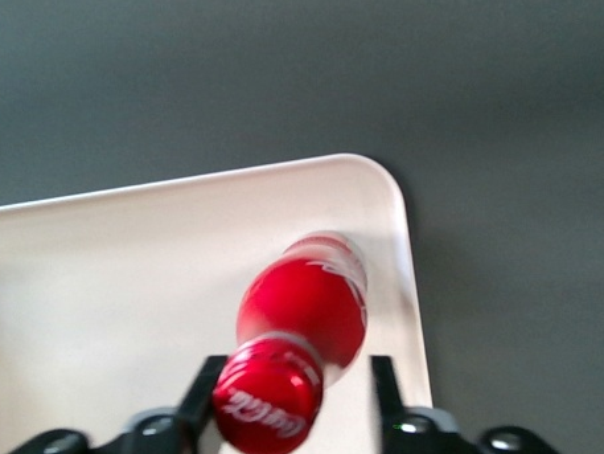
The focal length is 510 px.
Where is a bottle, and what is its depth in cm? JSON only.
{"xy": [300, 313], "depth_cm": 16.5}
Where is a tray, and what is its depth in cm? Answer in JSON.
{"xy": [94, 286], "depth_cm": 31.8}
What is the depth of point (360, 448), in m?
0.308
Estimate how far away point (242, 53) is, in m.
0.310
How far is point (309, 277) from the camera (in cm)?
18.2
